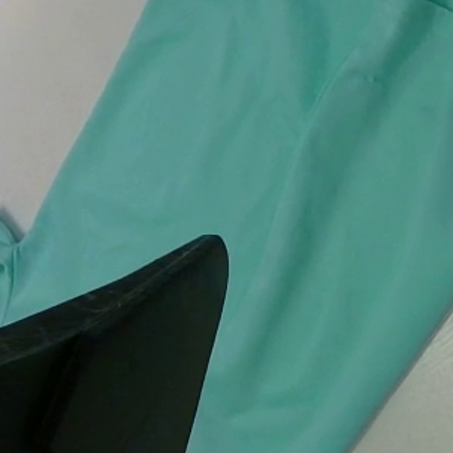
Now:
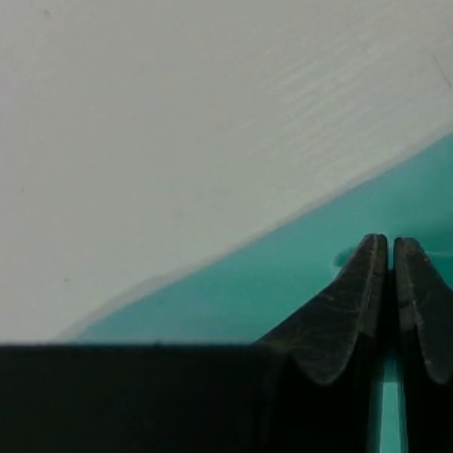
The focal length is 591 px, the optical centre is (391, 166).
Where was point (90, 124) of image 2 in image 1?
[141, 1]
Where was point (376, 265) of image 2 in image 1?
on the gripper
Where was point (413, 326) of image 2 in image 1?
on the gripper
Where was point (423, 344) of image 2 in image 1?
on the gripper
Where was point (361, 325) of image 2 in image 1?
on the gripper
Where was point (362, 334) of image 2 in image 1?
on the gripper
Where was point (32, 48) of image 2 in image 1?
out of view
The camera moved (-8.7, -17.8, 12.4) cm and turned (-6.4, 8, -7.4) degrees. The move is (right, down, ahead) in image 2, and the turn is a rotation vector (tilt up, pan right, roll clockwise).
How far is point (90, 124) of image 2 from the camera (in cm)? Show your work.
Same point in image 1: (141, 1)
Lens distortion: small
Corrected for the turn = (141, 1) rotated by (6.4, -8, 7.4) degrees = (55, -129)
Shift in y = -129 - 124 = -253 px
Pixels from centre = -129 - 166 = -295 px
Depth = (focal length * move down - pixels from centre * move ahead) / shift = (591 * (-17.8) - (-295) * 12.4) / (-253) = (-10519.8 - (-3658)) / (-253) = -6861.8 / (-253) = 27.1 cm
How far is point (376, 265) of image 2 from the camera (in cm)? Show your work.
Same point in image 1: it moves with the camera, so can't triangulate
Depth: about 12.3 cm
